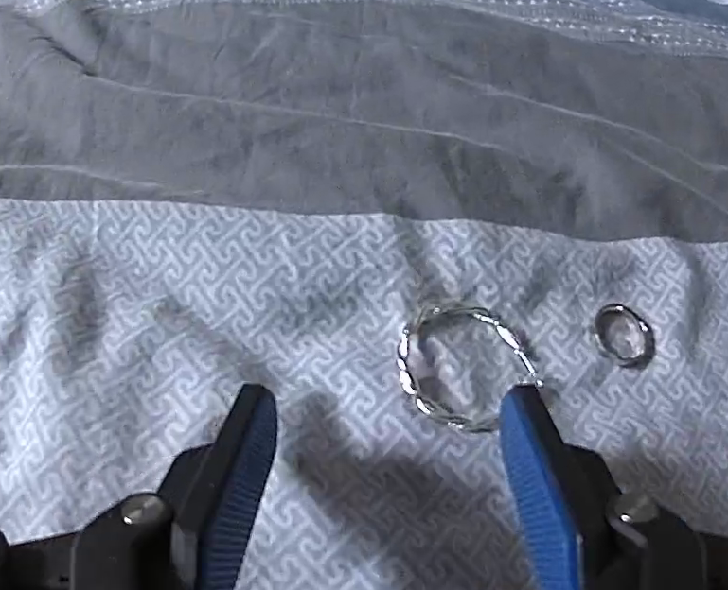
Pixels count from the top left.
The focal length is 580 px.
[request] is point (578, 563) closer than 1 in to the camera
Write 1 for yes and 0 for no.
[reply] 0
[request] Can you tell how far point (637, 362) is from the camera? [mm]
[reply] 163 mm
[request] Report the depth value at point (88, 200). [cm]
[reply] 17.4 cm
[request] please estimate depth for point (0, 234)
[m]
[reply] 0.162 m
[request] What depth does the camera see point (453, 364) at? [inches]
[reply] 6.2 in
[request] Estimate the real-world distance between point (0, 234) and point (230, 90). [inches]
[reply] 4.1 in
